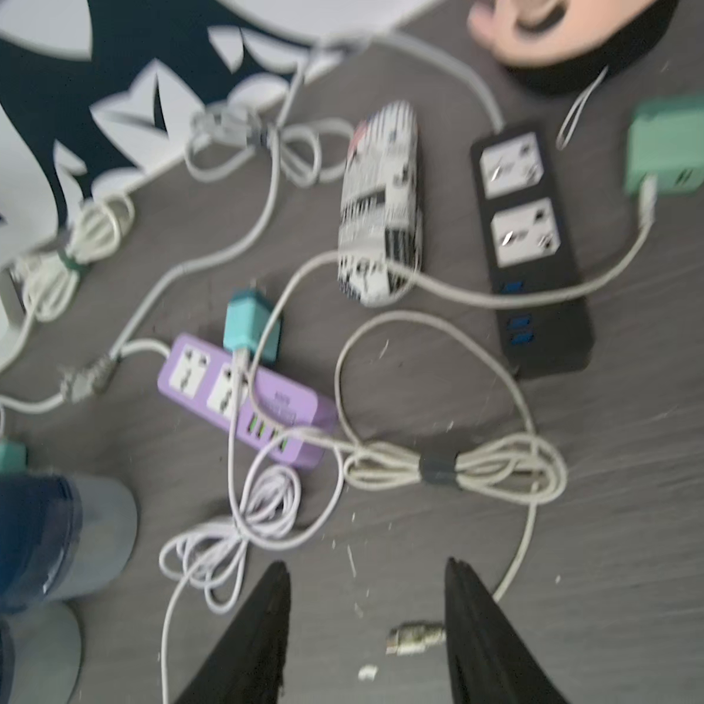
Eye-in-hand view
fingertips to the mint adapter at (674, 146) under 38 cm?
yes
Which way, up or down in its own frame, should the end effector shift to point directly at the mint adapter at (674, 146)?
up
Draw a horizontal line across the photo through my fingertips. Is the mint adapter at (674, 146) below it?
no
